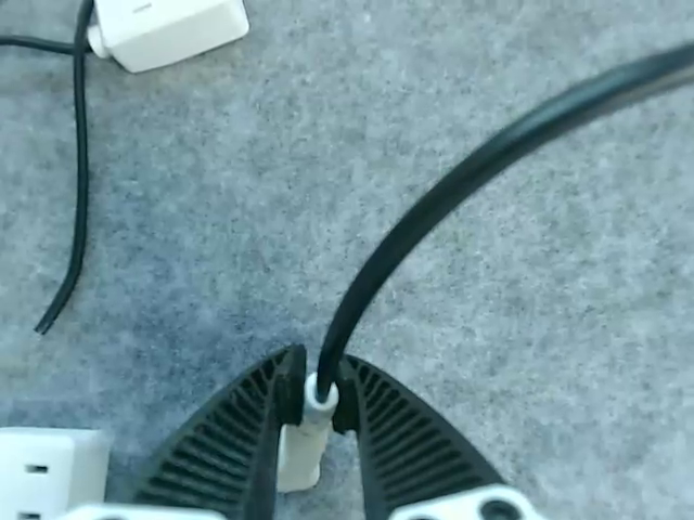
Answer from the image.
the surface at x=501, y=61 depth (from camera) (centimetres) = 17.0
the surface at x=455, y=460 depth (from camera) (centimetres) = 8.8
the surface at x=211, y=419 depth (from camera) (centimetres) = 9.8
the surface at x=195, y=150 depth (from camera) (centimetres) = 18.2
the surface at x=397, y=309 depth (from camera) (centimetres) = 16.0
the surface at x=132, y=291 depth (from camera) (centimetres) = 17.5
camera depth of the surface at x=260, y=80 (centimetres) = 18.4
the surface at x=455, y=460 → the surface at x=211, y=419 length (centimetres) = 4.7
